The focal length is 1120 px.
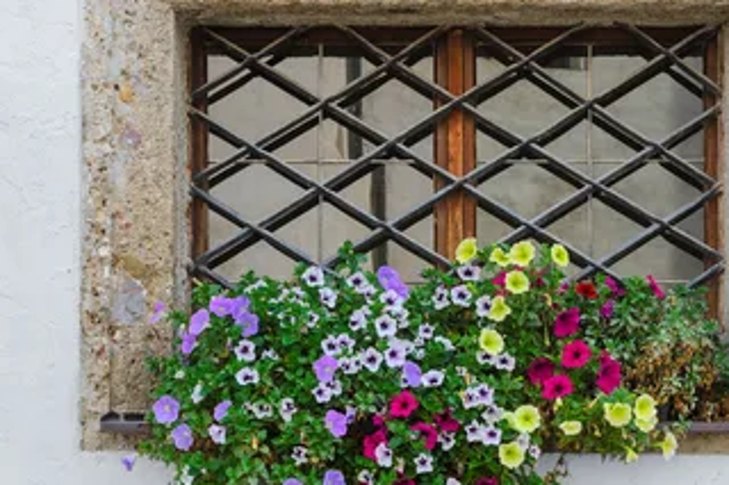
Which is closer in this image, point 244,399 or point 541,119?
point 244,399

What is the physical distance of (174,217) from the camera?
241 cm

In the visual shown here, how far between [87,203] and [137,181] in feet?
0.37

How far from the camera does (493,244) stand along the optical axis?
7.97ft

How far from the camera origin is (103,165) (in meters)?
2.38

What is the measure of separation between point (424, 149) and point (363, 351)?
60 centimetres

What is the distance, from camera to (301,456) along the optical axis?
6.86ft

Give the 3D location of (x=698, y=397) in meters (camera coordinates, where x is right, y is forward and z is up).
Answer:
(0.70, 2.29, -0.32)

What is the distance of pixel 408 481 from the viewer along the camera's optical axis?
6.87ft

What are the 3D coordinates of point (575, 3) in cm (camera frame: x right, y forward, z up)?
(44, 235, 50)

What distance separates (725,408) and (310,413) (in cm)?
87

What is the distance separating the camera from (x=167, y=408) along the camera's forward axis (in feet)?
7.08

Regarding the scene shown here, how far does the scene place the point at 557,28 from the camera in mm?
2488

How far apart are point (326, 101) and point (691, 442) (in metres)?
1.06

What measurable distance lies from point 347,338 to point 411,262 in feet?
1.29

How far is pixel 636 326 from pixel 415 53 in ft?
2.59

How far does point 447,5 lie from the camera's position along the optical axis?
7.83ft

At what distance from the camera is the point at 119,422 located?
2.29m

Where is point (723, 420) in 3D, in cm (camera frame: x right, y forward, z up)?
(75, 228, -37)
